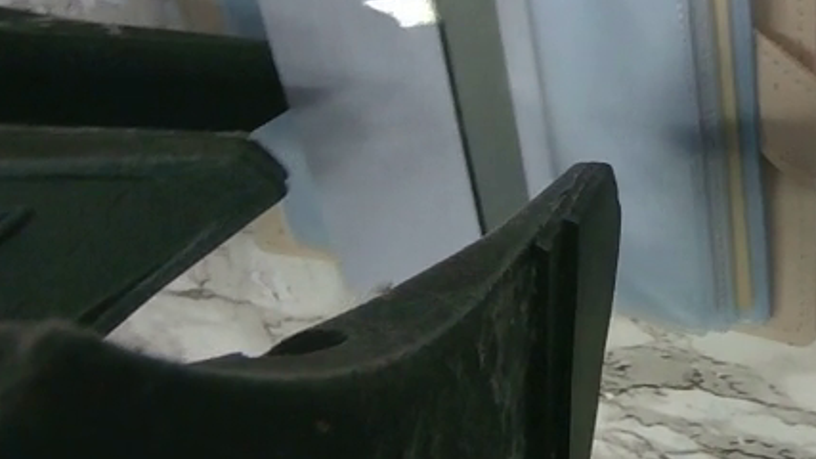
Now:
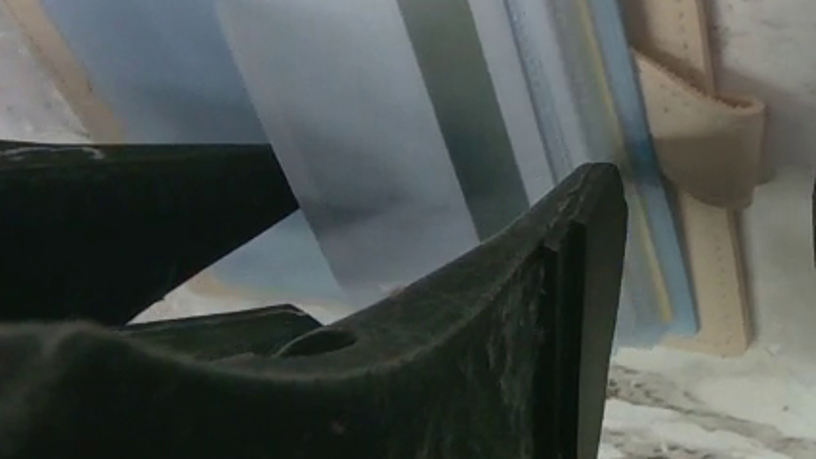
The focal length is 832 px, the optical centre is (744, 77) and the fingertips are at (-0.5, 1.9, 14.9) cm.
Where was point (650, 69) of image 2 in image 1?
[767, 45]
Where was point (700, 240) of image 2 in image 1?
[789, 226]
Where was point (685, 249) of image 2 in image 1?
[771, 236]
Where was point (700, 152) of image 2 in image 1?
[802, 137]
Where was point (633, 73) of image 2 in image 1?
[751, 46]
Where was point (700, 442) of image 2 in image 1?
[779, 436]
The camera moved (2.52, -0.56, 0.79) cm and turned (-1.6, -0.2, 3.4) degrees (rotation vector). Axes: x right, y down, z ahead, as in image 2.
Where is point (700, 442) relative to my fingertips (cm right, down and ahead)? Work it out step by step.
Same point in image 1: (779, 436)
Lens distortion: small
Without the rotation = (779, 436) rotated by (1.6, 0.2, -3.4) degrees = (802, 406)
Disparity in x = 802 − 700 = 102 px
Pixels from centre = 802 − 744 = 58 px
Depth = (focal length × move right − pixels from centre × move ahead) ÷ disparity = (832 × 2.52 − 58 × 0.79) ÷ 102 = (2096.64 − 45.82) ÷ 102 = 2050.82 ÷ 102 = 20.1 cm
Right of the camera = (x − centre x) × depth ÷ focal length = (700 − 744) × 20.1 ÷ 832 = -1.1 cm
Down from the camera = (y − centre y) × depth ÷ focal length = (442 − 77) × 20.1 ÷ 832 = 8.8 cm
From the fingertips = (right, down, depth) − fingertips = (-1.1, 8.8, 20.1) − (-0.5, 1.9, 14.9) = (-0.6, 6.9, 5.2) cm
If I closed now, would that point be between the fingertips? no
